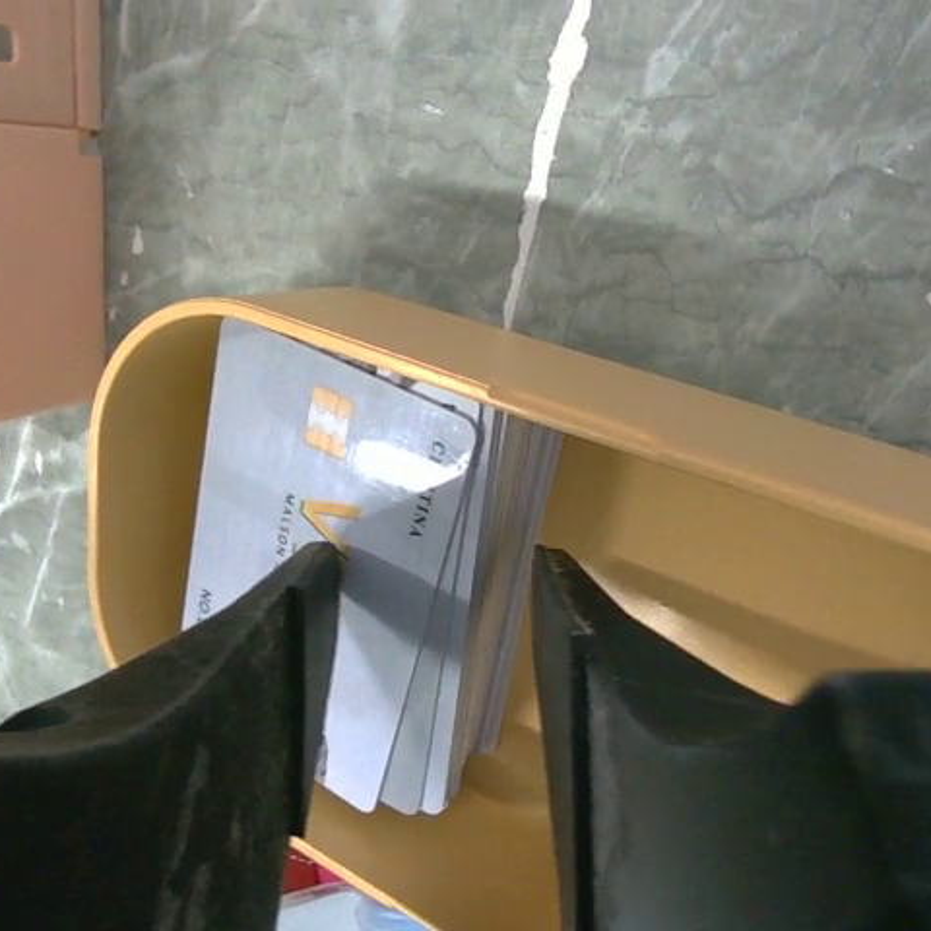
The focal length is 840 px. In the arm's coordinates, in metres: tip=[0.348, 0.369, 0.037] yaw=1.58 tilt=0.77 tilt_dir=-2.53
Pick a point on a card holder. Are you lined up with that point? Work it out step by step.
Card holder: pixel (815, 553)
Where the gripper would land if lowered vertically: (436, 567)
Error right in the image ~ 0.059 m
Error up in the image ~ 0.004 m
Image right, in the arm's axes = (cos(yaw), sin(yaw)) = (cos(1.58), sin(1.58)) = (-0.009, 1.000)
Image up, in the arm's axes = (-sin(yaw), cos(yaw)) = (-1.000, -0.009)
Move = error right * image right + error up * image up = 0.059 * (-0.009, 1.000) + 0.004 * (-1.000, -0.009) = (-0.005, 0.059) m
Goal = tip + move = (0.348, 0.369) + (-0.005, 0.059) = (0.343, 0.428) m
Distance to move = sqrt((-0.005)**2 + 0.059**2) = 0.059 m
Lined up (within 0.02 m)? 0.059 >= 0.02, so no
